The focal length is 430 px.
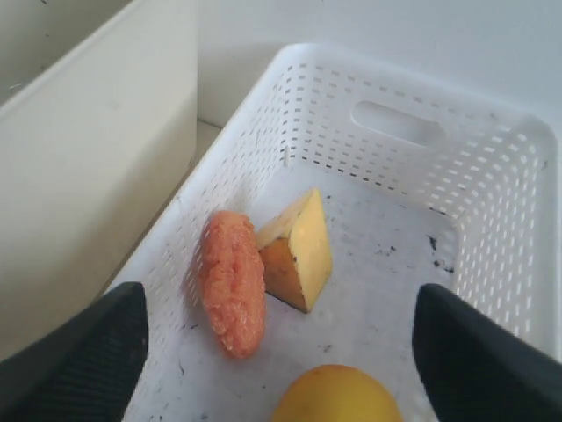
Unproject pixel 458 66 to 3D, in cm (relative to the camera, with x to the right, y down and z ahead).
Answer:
(9.0, -6.3, 21.8)

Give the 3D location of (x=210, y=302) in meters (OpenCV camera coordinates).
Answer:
(-0.030, 0.047, 0.188)

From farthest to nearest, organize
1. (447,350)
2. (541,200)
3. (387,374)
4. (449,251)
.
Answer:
(449,251), (387,374), (541,200), (447,350)

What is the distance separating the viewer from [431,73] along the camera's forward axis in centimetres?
22.6

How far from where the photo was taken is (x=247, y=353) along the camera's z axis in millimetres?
202

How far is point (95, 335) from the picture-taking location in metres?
0.089

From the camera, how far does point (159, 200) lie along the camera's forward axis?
0.255m

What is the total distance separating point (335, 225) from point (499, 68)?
4.84 inches

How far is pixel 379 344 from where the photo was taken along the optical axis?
0.229 m

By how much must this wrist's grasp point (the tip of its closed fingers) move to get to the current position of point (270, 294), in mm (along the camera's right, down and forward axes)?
(-4, 24, 119)

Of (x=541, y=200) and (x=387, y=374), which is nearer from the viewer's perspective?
(x=541, y=200)

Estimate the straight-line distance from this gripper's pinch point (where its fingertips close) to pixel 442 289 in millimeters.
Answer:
44

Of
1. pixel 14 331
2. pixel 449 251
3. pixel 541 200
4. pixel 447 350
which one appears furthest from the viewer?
pixel 449 251

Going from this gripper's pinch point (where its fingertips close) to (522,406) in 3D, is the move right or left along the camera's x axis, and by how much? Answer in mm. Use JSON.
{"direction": "right", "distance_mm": 41}

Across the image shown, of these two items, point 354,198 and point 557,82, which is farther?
point 354,198

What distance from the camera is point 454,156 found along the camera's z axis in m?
0.248

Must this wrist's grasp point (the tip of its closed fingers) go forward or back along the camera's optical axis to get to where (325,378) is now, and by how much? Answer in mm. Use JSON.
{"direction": "forward", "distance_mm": 46}

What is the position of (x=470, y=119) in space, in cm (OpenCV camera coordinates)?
(10.0, -3.9, 22.9)

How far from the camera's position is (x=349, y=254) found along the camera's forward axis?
0.259 m

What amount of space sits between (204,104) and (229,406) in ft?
0.630

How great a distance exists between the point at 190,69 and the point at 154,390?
6.19 inches

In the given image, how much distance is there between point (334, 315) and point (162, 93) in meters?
0.145

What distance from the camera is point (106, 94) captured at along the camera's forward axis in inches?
6.16

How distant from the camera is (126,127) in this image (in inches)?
7.19

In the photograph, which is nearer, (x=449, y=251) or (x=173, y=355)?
(x=173, y=355)

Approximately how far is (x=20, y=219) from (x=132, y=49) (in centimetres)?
7.0

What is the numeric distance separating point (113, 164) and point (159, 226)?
0.144 feet
